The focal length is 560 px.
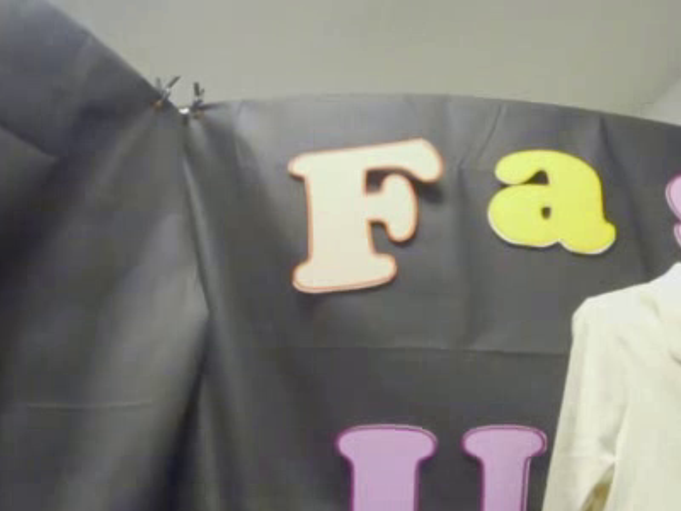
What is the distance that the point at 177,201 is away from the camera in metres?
0.958

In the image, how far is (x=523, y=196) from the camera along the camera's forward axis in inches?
39.11

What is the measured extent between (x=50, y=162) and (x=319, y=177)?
484 mm

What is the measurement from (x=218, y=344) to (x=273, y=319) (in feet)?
0.332

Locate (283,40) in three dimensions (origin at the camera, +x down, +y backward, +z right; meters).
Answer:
(-1.045, -2.153, -0.216)

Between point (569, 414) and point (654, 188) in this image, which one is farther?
point (654, 188)

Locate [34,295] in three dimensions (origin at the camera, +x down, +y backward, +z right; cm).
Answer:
(3.5, -63.2, -38.2)

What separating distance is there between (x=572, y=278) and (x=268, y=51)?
178.3 centimetres

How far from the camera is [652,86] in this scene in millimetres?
2284

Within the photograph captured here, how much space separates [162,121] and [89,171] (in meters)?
0.277

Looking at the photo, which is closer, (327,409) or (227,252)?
(327,409)

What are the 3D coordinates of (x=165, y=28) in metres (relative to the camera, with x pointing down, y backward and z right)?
(-1.118, -2.039, -0.667)

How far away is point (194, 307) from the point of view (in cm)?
84.8

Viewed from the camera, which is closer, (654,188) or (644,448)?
(644,448)

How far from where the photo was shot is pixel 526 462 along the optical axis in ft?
2.408

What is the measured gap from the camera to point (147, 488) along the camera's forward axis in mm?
642

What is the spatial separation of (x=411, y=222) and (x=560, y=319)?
31.3 centimetres

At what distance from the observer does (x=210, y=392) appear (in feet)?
2.651

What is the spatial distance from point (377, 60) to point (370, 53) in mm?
49

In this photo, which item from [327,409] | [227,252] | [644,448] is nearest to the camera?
[644,448]

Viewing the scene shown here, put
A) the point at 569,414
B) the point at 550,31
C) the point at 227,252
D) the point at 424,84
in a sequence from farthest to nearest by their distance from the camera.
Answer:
the point at 424,84 → the point at 550,31 → the point at 227,252 → the point at 569,414

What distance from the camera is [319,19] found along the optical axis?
2081 mm

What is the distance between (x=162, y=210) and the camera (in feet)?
3.013
